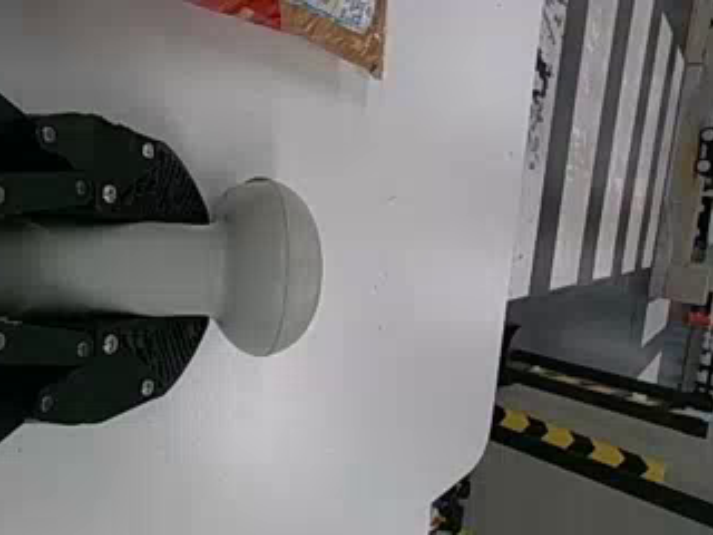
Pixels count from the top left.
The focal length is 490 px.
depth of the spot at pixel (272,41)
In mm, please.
About 233 mm.
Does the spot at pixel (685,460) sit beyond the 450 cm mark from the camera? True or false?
False.
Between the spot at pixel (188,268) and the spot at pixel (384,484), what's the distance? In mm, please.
About 282 mm.
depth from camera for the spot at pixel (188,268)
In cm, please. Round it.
About 16 cm.
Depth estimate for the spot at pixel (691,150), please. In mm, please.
About 5934 mm.
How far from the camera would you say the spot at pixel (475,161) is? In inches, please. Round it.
About 16 in.
